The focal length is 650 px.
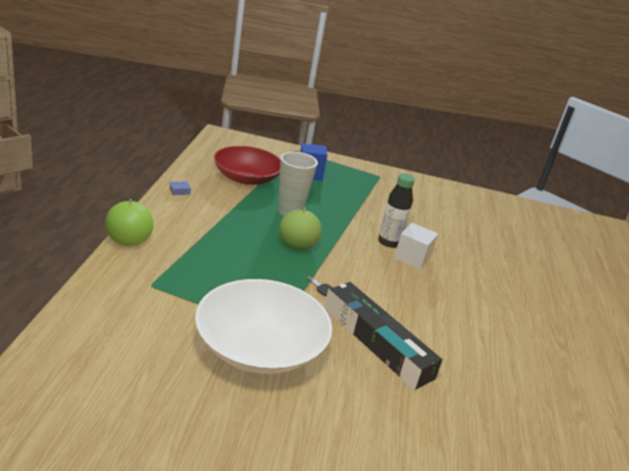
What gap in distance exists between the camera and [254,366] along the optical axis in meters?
0.78

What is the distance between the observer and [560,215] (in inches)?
55.33

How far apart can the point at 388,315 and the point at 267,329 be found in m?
0.17

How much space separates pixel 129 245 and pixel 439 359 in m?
0.50

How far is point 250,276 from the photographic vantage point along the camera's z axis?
3.333 feet

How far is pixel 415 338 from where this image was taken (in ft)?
2.93

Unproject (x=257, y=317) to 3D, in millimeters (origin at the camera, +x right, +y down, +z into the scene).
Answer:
(-79, 116, 920)

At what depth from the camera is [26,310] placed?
2.19 meters

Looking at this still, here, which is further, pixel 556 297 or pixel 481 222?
pixel 481 222

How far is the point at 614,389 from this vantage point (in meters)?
0.93

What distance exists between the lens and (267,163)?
132.9 centimetres

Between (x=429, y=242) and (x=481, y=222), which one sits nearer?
(x=429, y=242)

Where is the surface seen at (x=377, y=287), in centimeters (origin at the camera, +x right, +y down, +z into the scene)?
(10.3, 8.4, 105.2)

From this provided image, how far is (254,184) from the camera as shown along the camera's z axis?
4.119 feet

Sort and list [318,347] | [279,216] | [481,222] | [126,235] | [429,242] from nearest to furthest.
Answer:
[318,347]
[126,235]
[429,242]
[279,216]
[481,222]

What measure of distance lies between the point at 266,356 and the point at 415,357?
0.644ft

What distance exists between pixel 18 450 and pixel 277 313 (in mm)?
366
